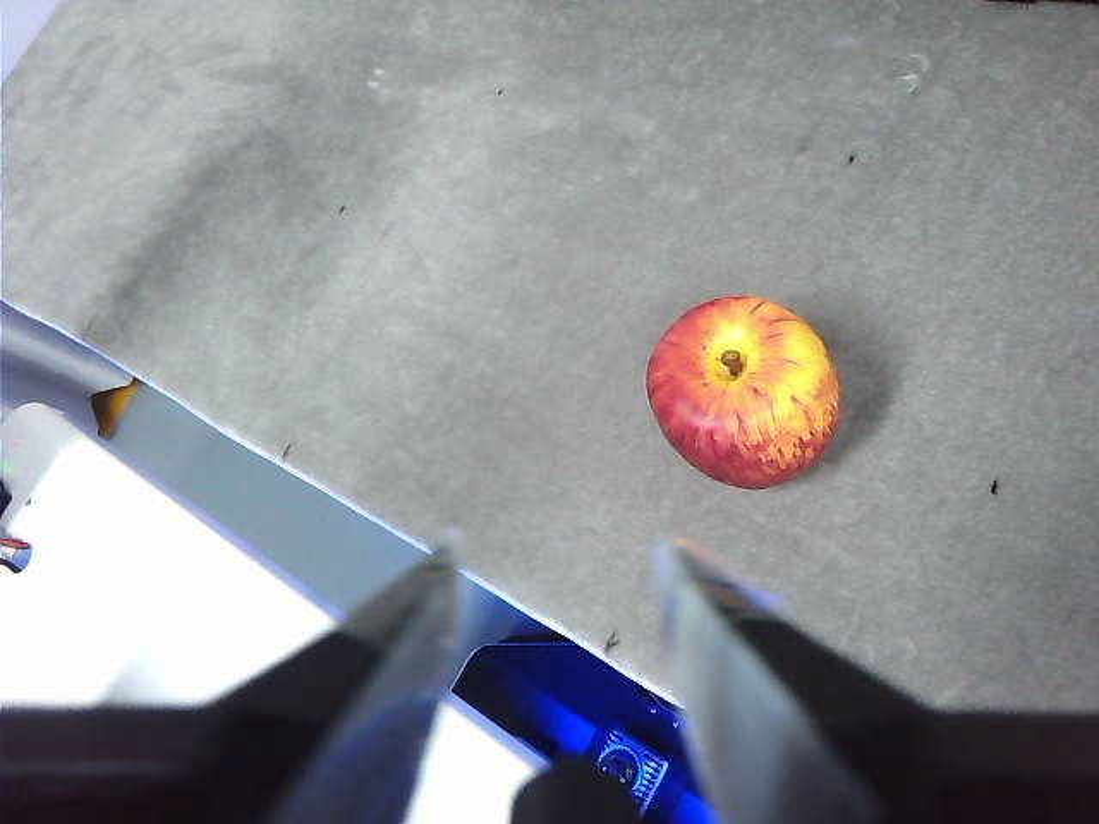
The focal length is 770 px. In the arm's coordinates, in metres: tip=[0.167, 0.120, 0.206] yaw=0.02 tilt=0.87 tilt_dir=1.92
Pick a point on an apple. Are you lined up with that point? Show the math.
Apple: pixel (742, 385)
Where the gripper would land, going straight down: (736, 681)
Offset right in the picture ≈ 0.020 m
Offset up in the picture ≈ 0.094 m
Picture right, in the arm's axes = (cos(yaw), sin(yaw)) = (cos(0.02), sin(0.02)) = (1.000, 0.020)
Picture up, in the arm's axes = (-sin(yaw), cos(yaw)) = (-0.020, 1.000)
Move = offset right × picture right + offset up × picture up = 0.020 × (1.000, 0.020) + 0.094 × (-0.020, 1.000) = (0.018, 0.094) m
New position = tip + move = (0.167, 0.120) + (0.018, 0.094) = (0.185, 0.214) m
Distance to move = √(0.018² + 0.094²) = 0.096 m
Lined up (within 0.02 m)? 0.096 ≥ 0.02, so no
